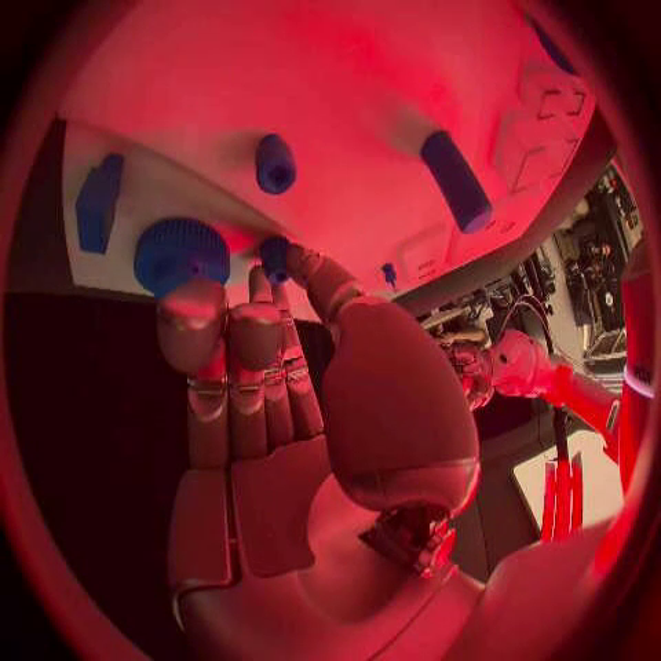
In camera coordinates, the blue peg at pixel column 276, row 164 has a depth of 2 inches.
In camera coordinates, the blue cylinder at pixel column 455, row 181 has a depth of 2 inches.
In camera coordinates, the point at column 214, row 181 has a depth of 2 inches.
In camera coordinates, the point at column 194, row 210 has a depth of 3 inches.
